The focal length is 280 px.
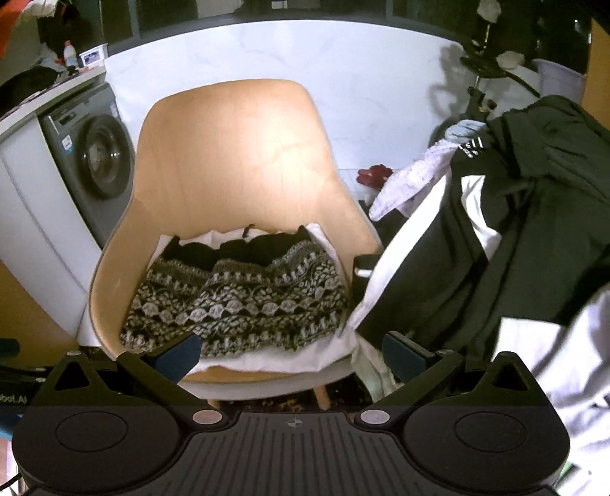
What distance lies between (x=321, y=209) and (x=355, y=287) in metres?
0.256

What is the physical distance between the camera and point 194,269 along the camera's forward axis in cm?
58.1

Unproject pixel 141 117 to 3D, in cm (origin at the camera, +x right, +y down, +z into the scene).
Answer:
(-92.4, -90.7, 140.3)

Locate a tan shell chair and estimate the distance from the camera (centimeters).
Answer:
(233,153), 60.2 centimeters

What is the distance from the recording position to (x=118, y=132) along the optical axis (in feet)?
4.305

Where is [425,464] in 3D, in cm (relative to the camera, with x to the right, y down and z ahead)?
(2.5, 3.7, 3.9)

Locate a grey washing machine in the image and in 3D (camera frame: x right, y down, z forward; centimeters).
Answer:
(90, 160), at (-99.0, -51.3, 107.3)

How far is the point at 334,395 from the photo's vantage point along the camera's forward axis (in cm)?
82.5

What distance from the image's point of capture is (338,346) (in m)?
0.451

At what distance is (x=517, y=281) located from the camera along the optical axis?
27.8cm

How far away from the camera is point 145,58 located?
3.778 ft

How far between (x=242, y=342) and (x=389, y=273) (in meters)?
0.258

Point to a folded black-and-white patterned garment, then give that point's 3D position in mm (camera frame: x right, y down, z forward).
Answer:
(236, 301), at (-97, 66, 502)

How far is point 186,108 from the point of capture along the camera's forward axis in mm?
535

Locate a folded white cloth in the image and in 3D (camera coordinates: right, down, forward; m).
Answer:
(282, 359), at (-0.015, 0.161, 0.469)

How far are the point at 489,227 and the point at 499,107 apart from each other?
134.2 cm

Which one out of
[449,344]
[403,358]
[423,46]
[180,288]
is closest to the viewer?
[403,358]

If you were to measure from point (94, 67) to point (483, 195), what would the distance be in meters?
1.928

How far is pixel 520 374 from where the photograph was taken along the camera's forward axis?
60 millimetres

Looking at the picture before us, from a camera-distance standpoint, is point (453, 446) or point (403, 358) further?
point (403, 358)

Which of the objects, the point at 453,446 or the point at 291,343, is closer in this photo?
the point at 453,446
